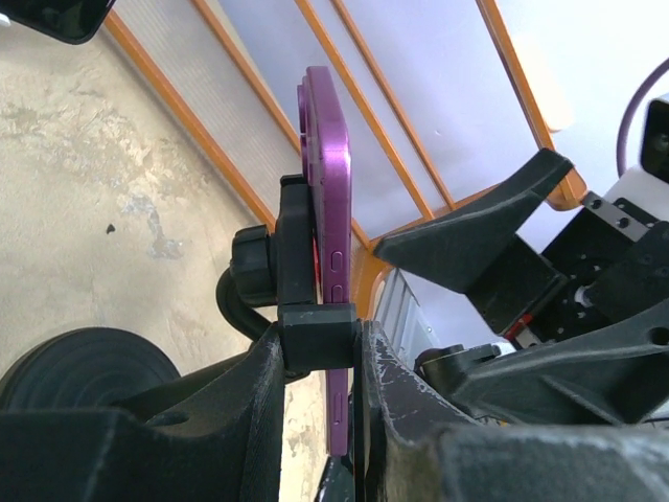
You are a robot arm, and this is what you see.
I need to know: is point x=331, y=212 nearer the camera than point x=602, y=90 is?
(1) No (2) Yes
2
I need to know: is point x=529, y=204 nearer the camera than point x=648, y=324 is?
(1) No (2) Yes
1
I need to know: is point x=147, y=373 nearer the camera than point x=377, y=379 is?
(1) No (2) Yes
1
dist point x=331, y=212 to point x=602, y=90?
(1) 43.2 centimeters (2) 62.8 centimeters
2
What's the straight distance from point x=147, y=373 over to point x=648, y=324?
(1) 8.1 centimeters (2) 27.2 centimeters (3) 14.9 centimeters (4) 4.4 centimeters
2
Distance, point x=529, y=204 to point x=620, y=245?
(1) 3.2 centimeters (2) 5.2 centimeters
2
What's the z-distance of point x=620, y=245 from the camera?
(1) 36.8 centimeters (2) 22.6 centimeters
2
